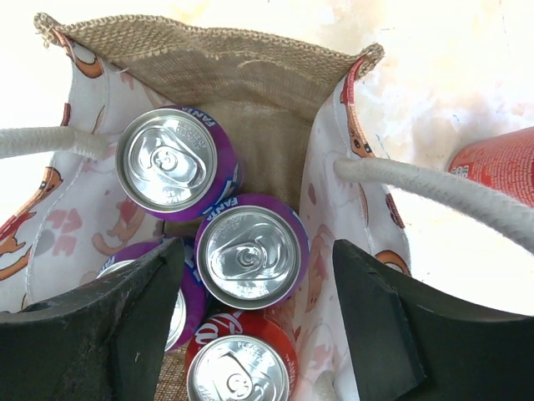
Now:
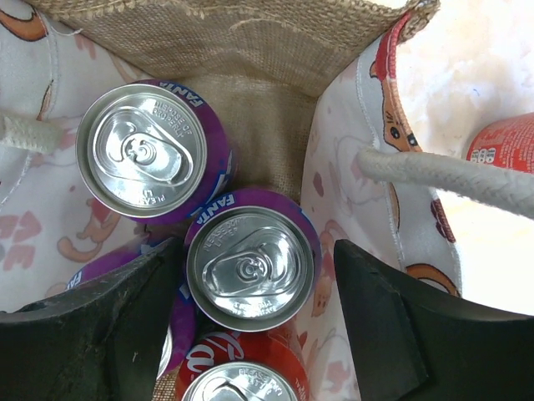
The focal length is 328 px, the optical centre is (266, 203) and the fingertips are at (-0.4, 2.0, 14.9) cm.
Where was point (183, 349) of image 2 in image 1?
[192, 327]
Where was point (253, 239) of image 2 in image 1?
[251, 233]
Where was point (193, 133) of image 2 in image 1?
[207, 147]
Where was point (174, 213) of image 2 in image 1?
[189, 210]
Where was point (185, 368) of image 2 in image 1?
[193, 342]
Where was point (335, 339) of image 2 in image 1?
[321, 327]
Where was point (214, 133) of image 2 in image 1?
[224, 148]
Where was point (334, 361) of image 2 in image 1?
[319, 345]
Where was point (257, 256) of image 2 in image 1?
[254, 246]
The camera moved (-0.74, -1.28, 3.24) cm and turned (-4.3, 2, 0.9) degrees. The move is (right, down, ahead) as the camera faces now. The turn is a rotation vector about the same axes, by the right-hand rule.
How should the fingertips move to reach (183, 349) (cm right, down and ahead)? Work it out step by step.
Same point in image 1: (192, 327)
Lens distortion: small
Corrected for the turn = (192, 327) rotated by (4.3, -2, -0.9) degrees = (184, 302)
Shift in y = 302 - 349 = -47 px
Pixels from centre = 302 - 203 = 99 px
Depth = (focal length × move down - pixels from centre × move ahead) / shift = (328 × (-1.28) - 99 × 3.24) / (-47) = (-419.84 - 320.76) / (-47) = -740.6 / (-47) = 15.8 cm
Right of the camera = (x - centre x) × depth / focal length = (183 - 266) × 15.8 / 328 = -4.0 cm
Down from the camera = (y - centre y) × depth / focal length = (349 - 203) × 15.8 / 328 = 7.0 cm
From the fingertips = (right, down, depth) - fingertips = (-4.0, 7.0, 15.8) - (-0.4, 2.0, 14.9) = (-3.6, 5.0, 0.9) cm
Between the fingers? no
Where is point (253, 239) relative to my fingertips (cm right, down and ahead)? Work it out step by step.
Same point in image 1: (251, 233)
Lens distortion: small
Corrected for the turn = (251, 233) rotated by (4.3, -2, -0.9) degrees = (240, 209)
Shift in y = 209 - 239 = -30 px
Pixels from centre = 209 - 203 = 6 px
Depth = (focal length × move down - pixels from centre × move ahead) / shift = (328 × (-1.28) - 6 × 3.24) / (-30) = (-419.84 - 19.44) / (-30) = -439.28 / (-30) = 14.6 cm
Right of the camera = (x - centre x) × depth / focal length = (253 - 266) × 14.6 / 328 = -0.6 cm
Down from the camera = (y - centre y) × depth / focal length = (239 - 203) × 14.6 / 328 = 1.6 cm
From the fingertips = (right, down, depth) - fingertips = (-0.6, 1.6, 14.6) - (-0.4, 2.0, 14.9) = (-0.2, -0.4, -0.3) cm
Between the fingers? yes
